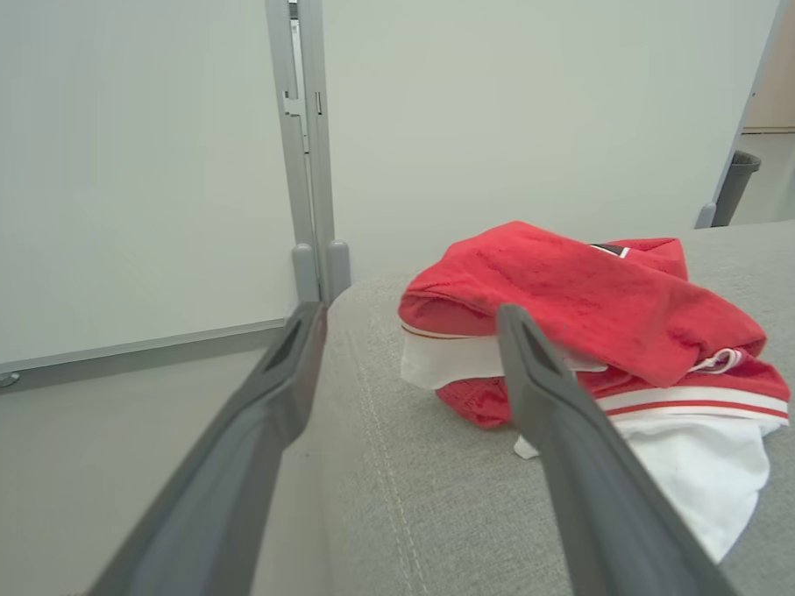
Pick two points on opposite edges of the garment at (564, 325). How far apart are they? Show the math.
Actual span ≈ 19.5 cm
Endpoints: (443, 257), (761, 437)
Span in pixels = √((761 - 443)² + (437 - 257)²) = 365 px
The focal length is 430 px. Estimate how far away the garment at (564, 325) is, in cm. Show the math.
Distance = focal length × actual span / span in pixels = 430 × 19.5 / 365 = 23.0 cm
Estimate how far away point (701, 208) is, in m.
1.072
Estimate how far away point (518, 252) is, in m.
0.228
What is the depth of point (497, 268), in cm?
22.5
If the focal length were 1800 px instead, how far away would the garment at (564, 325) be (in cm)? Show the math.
Distance = focal length × actual span / span in pixels = 1800 × 19.5 / 365 = 96.2 cm
